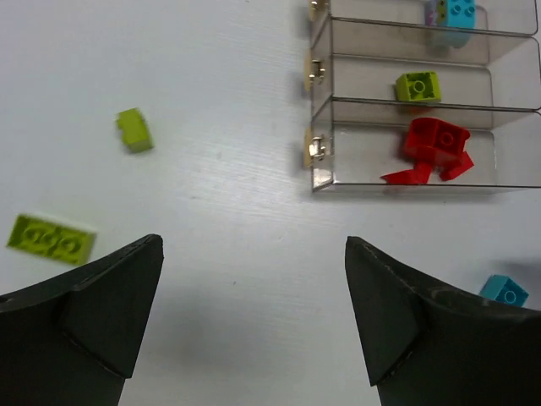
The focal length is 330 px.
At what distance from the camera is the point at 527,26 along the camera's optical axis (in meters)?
0.41

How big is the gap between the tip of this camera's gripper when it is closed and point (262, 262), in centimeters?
19.6

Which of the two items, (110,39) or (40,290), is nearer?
(40,290)

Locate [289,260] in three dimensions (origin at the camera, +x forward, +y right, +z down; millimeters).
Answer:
(345, 26, 57)

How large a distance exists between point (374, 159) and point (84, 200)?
0.30 meters

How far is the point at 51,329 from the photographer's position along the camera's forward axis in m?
0.07

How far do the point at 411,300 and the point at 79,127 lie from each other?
0.35m

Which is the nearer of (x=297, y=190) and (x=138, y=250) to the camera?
(x=138, y=250)

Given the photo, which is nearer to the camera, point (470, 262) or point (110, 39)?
point (110, 39)

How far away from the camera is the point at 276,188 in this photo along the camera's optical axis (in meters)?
0.35

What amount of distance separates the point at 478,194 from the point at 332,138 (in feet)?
0.70

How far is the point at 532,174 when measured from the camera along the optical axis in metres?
0.39

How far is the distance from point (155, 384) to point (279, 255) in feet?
0.57

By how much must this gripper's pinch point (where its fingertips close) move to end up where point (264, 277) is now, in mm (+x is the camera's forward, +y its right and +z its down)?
(190, 5, 56)

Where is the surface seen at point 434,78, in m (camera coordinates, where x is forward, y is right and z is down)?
(0.361, 0.186, -0.140)

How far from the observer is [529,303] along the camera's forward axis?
0.38 metres

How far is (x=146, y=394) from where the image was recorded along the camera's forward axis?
1.031 feet

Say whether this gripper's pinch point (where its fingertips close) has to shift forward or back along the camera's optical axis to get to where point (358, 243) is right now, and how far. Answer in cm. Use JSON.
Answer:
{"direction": "back", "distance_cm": 1.9}

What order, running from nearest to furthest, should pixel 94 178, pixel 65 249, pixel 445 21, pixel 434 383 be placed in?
pixel 434 383 < pixel 65 249 < pixel 94 178 < pixel 445 21

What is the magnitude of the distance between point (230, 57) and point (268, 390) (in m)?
0.35

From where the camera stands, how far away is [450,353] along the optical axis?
0.07m

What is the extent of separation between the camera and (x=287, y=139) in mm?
357

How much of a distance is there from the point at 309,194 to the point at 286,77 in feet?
0.43

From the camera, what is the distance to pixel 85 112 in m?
0.33

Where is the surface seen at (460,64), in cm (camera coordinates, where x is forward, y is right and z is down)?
(39.3, 23.5, -16.9)

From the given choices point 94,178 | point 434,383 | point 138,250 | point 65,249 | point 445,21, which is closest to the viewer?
point 434,383

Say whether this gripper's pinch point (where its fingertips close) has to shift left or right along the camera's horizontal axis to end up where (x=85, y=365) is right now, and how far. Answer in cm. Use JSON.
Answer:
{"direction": "left", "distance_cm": 4.2}
